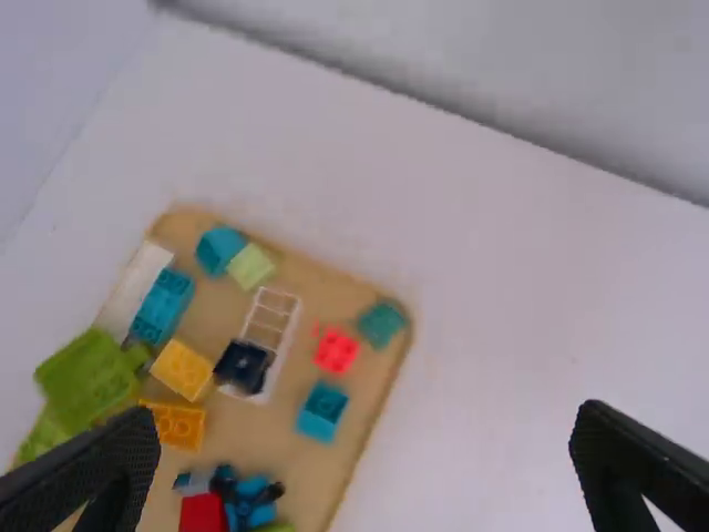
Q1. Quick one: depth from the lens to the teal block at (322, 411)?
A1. around 34.8 cm

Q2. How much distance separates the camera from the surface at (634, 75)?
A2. around 32.9 cm

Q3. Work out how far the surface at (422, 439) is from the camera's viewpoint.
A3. around 36.0 cm

